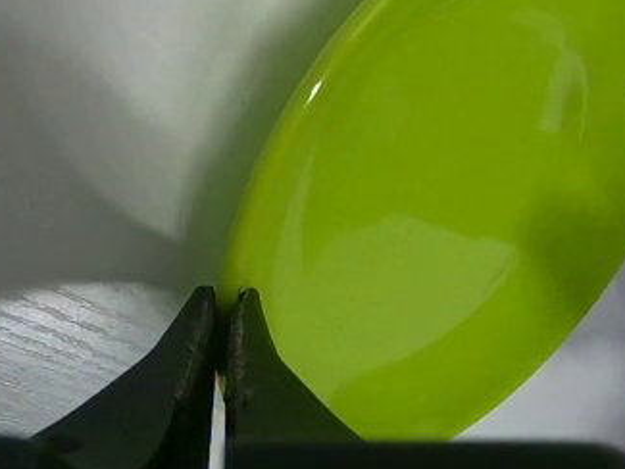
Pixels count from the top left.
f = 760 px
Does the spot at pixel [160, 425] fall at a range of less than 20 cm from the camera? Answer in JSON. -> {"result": true}
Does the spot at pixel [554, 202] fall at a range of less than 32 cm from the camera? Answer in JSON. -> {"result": true}
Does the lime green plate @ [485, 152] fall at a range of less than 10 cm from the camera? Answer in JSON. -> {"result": false}
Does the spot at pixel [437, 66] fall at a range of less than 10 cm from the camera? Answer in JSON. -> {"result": false}
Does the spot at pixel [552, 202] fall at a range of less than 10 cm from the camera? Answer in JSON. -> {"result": false}
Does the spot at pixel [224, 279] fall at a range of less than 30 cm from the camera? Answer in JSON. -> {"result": true}
